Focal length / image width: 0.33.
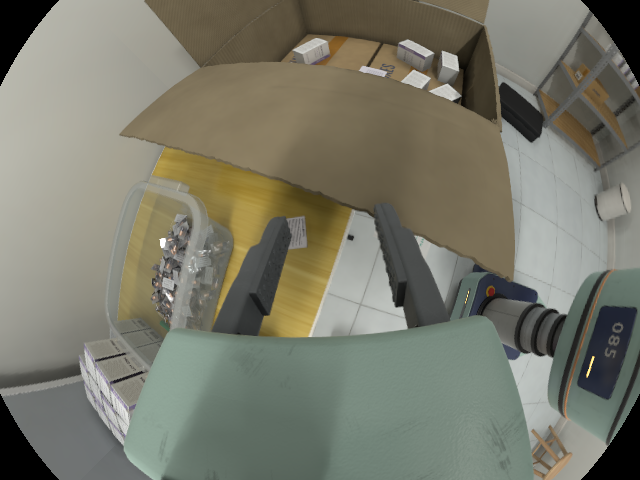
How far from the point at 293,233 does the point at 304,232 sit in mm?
17

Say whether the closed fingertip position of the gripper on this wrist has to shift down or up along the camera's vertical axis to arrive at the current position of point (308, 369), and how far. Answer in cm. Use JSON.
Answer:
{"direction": "down", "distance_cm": 4.1}

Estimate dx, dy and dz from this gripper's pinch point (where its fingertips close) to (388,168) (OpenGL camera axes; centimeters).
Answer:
(4.5, 3.7, -1.6)

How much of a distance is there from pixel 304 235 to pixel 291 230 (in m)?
0.022

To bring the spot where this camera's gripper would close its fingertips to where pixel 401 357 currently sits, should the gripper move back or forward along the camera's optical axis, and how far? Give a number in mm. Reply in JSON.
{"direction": "back", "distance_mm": 100}

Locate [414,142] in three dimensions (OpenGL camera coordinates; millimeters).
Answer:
(83, 86, -162)

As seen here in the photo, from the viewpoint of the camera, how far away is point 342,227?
1.005 feet

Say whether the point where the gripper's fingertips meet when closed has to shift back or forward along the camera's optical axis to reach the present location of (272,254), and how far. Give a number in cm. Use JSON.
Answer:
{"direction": "back", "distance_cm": 3.4}

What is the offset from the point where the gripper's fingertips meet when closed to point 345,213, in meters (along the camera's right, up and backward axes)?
(0.030, 0.022, -0.175)

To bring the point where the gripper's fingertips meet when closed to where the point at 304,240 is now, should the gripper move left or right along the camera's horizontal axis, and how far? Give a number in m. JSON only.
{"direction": "left", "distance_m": 0.030}

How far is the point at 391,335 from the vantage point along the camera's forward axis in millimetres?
39

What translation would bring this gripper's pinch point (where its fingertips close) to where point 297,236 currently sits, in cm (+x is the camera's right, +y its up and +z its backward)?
(-4.0, -1.1, -17.9)

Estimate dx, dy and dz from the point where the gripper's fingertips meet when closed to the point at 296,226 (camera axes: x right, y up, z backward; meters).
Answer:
(-0.042, 0.003, -0.182)

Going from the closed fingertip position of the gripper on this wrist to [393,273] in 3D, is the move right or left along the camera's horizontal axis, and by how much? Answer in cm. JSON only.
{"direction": "right", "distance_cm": 2.0}

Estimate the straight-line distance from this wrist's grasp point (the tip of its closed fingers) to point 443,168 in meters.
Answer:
0.106

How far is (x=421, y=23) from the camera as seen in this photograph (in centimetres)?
32.2

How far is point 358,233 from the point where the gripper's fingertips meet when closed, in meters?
0.885

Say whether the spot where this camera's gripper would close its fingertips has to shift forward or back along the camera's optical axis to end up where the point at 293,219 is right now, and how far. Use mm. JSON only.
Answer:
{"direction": "forward", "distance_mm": 184}

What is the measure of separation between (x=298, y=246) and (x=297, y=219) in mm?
41

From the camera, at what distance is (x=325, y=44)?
0.413 meters
